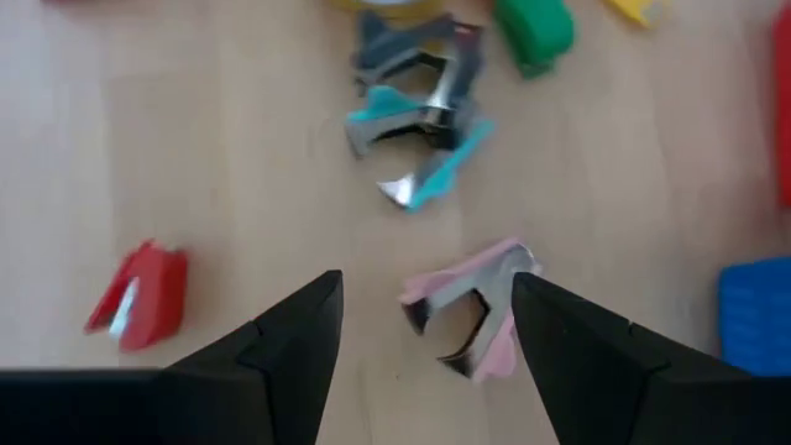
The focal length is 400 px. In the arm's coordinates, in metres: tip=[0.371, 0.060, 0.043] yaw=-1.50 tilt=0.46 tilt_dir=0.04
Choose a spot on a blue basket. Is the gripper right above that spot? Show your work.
Blue basket: pixel (754, 283)
Where the gripper would land: (416, 280)
Offset right in the picture ≈ 0.128 m
Offset up in the picture ≈ -0.001 m
Picture right, in the arm's axes = (cos(yaw), sin(yaw)) = (cos(-1.50), sin(-1.50)) = (0.071, -0.997)
Picture up, in the arm's axes = (-sin(yaw), cos(yaw)) = (0.997, 0.071)
Move = offset right · picture right + offset up · picture up = 0.128 · (0.071, -0.997) + (-0.001) · (0.997, 0.071) = (0.008, -0.128) m
Target = tip + move = (0.371, 0.060) + (0.008, -0.128) = (0.379, -0.068) m
Distance to move = √(0.008² + (-0.128)²) = 0.128 m
Lined up (within 0.02 m)? 0.128 ≥ 0.02, so no
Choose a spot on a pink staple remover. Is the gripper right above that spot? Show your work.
Pink staple remover: pixel (485, 357)
Where the gripper would land: (416, 280)
Offset right in the picture ≈ 0.029 m
Offset up in the picture ≈ -0.032 m
Picture right, in the arm's axes = (cos(yaw), sin(yaw)) = (cos(-1.50), sin(-1.50)) = (0.071, -0.997)
Picture up, in the arm's axes = (-sin(yaw), cos(yaw)) = (0.997, 0.071)
Move = offset right · picture right + offset up · picture up = 0.029 · (0.071, -0.997) + (-0.032) · (0.997, 0.071) = (-0.030, -0.031) m
Target = tip + move = (0.371, 0.060) + (-0.030, -0.031) = (0.341, 0.029) m
Distance to move = √((-0.030)² + (-0.031)²) = 0.043 m
Lined up (within 0.02 m)? 0.043 ≥ 0.02, so no
